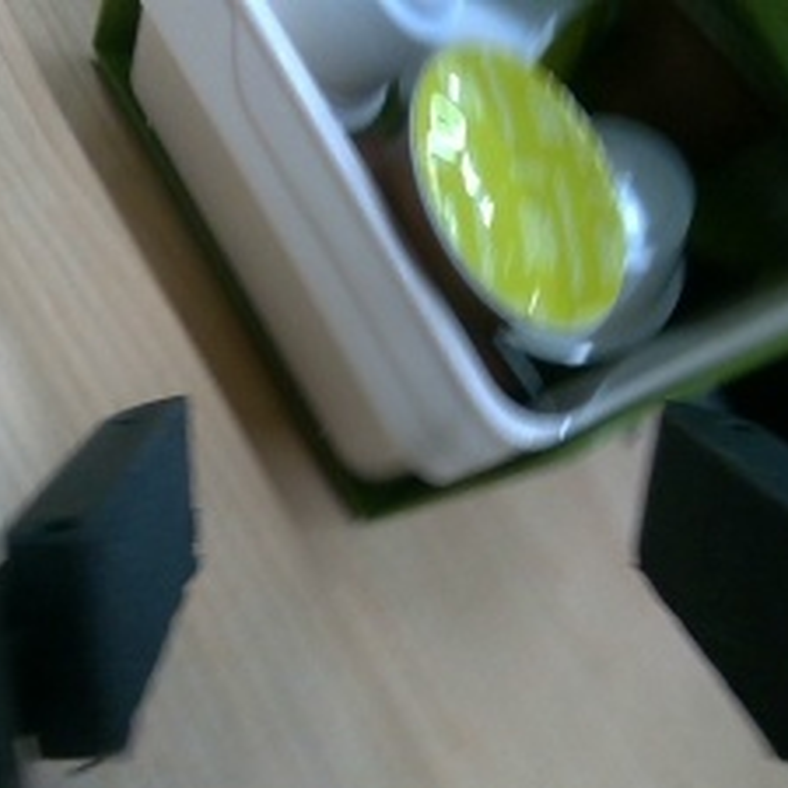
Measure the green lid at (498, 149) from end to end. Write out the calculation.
Physical span ≈ 5.5 cm
Opposite edges: (449, 49), (588, 328)
Span in the image = sqrt((588 - 449)^2 + (328 - 49)^2) = 312 px
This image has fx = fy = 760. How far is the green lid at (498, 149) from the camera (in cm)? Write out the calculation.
Depth = focal length * physical span / span in the image = 760 * 5.5 / 312 = 13.4 cm
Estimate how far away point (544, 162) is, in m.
0.136
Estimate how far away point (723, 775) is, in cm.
33.0
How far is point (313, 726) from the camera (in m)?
0.157
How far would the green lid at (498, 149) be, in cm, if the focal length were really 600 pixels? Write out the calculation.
Depth = focal length * physical span / span in the image = 600 * 5.5 / 312 = 10.6 cm
